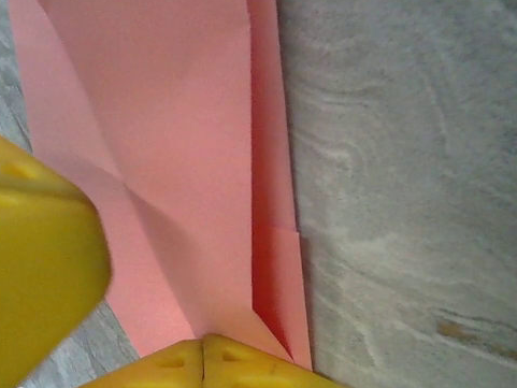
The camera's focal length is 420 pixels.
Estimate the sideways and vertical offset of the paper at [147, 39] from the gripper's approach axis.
1.1 centimetres to the left, 6.6 centimetres up
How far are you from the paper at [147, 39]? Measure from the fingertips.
6.8 centimetres
